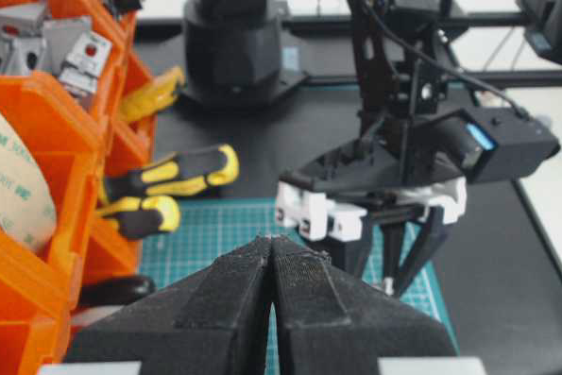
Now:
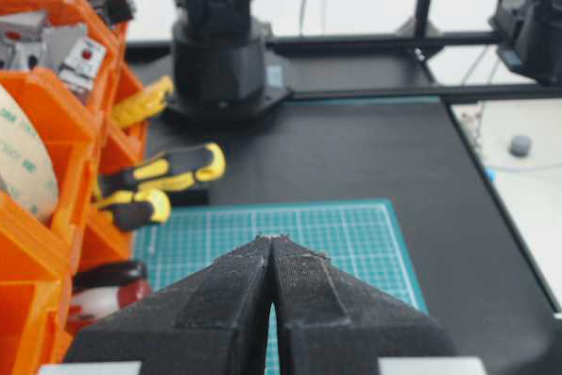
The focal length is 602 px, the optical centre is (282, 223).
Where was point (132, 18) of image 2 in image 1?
[141, 7]
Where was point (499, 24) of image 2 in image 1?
[528, 5]
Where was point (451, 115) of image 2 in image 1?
[476, 103]
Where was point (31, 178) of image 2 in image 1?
[25, 206]
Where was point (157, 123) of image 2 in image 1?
[168, 112]
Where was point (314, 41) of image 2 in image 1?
[331, 19]
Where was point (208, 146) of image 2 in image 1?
[221, 148]
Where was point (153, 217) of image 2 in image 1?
[161, 227]
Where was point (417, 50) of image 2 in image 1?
[439, 31]
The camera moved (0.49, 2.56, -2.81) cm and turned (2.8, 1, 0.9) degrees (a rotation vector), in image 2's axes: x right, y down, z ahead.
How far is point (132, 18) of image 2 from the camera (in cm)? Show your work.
Same point in image 1: (141, 7)
Lens distortion: small
Without the rotation = (141, 7) rotated by (-2.8, -1, -0.9) degrees = (129, 41)
Disparity in y = 41 - 18 = 23 px
Pixels from centre = 41 - 223 = -182 px
Depth = (focal length * move down - pixels from centre * move ahead) / disparity = (602 * 2.56 - (-182) * (-2.81)) / 23 = (1541.12 - 511.42) / 23 = 1029.7 / 23 = 44.8 cm
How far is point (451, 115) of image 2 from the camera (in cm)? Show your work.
Same point in image 1: (476, 103)
Lens distortion: small
Without the rotation = (476, 103) rotated by (-2.8, -1, -0.9) degrees = (461, 131)
Disparity in y = 131 - 115 = 16 px
Pixels from centre = 131 - 223 = -92 px
Depth = (focal length * move down - pixels from centre * move ahead) / disparity = (602 * 2.56 - (-92) * (-2.81)) / 16 = (1541.12 - 258.52) / 16 = 1282.6 / 16 = 80.2 cm
